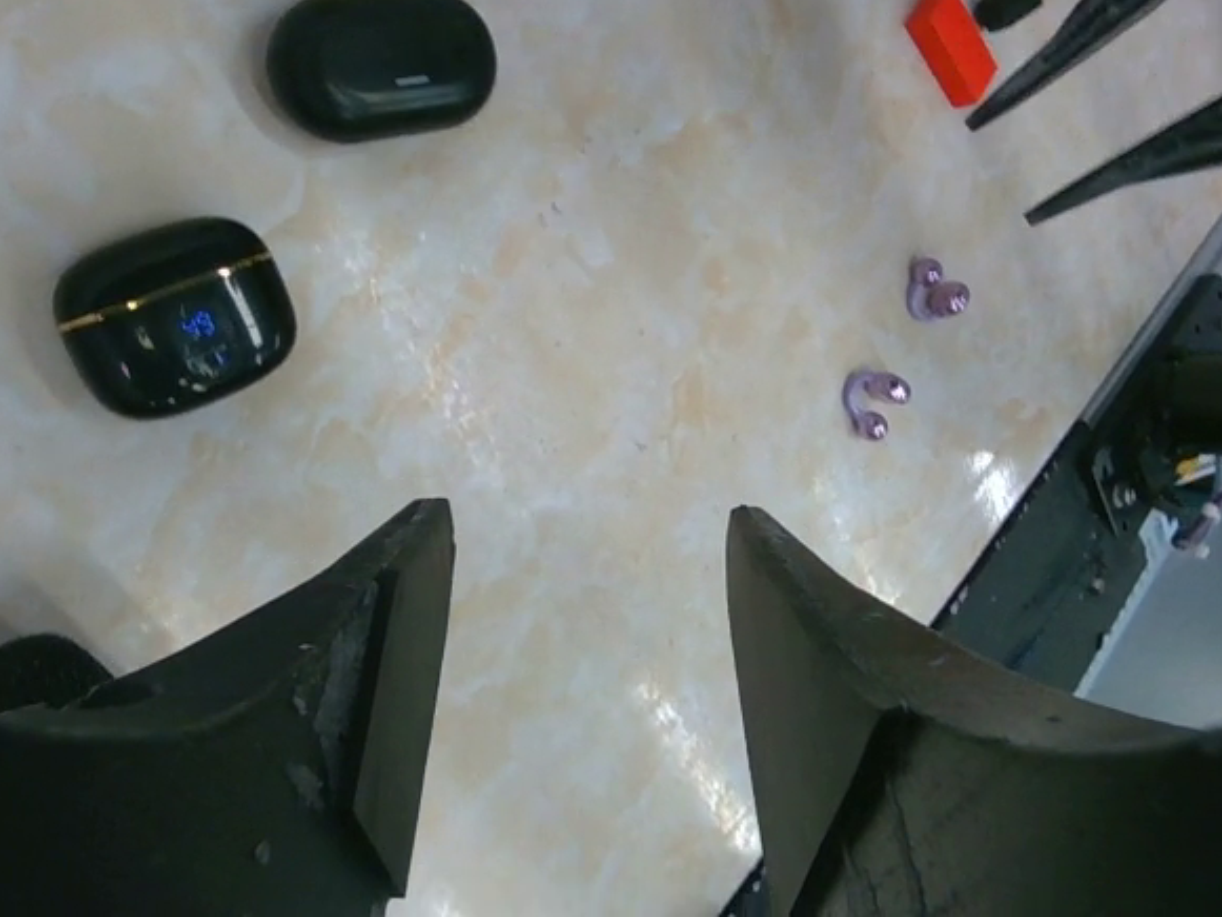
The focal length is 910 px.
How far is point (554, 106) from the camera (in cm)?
30.3
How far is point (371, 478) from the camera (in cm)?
27.1
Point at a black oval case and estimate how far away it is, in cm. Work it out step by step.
Position in the image: (379, 59)
Opposite edges: (267, 74), (494, 55)
Size in pixels = √((494 - 267)² + (74 - 55)²) = 228 px
Actual size ≈ 6.4 cm
Depth = focal length × actual size / size in pixels = 910 × 6.4 / 228 = 25.5 cm
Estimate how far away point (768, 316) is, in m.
0.363
